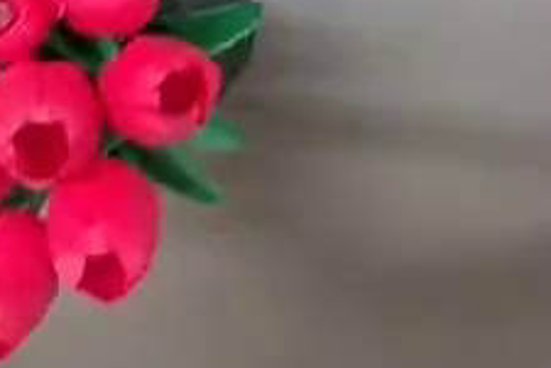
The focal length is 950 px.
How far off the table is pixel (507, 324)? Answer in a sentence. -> It's 0.0 centimeters up.
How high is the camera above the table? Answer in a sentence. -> The camera is at 58.4 centimeters.
